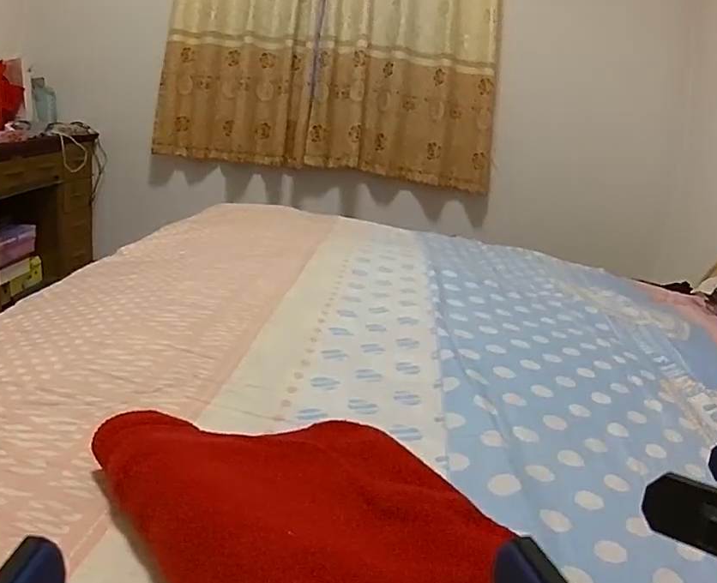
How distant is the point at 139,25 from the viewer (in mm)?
2137

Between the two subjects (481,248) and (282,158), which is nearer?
(481,248)

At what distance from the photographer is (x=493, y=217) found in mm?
2366

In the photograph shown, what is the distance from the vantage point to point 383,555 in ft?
0.79

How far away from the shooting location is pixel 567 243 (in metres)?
2.37

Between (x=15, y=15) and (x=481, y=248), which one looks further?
(x=15, y=15)

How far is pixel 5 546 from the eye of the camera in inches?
8.76

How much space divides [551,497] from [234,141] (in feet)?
7.04

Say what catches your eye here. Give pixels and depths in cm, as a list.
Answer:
- bed (136, 322): 58.4 cm

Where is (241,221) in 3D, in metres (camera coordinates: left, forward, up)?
(0.283, 1.270, 0.177)

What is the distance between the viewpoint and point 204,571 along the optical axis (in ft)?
0.69

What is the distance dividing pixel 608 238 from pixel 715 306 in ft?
3.41

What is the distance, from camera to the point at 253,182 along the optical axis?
7.740ft

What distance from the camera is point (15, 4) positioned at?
199.0 centimetres

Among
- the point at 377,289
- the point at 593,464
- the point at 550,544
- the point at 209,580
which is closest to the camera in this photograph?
the point at 209,580

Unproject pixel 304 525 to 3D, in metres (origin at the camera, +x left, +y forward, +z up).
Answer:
(0.026, 0.249, -0.119)

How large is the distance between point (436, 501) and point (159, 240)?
0.87 meters

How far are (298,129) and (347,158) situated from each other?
0.25 meters
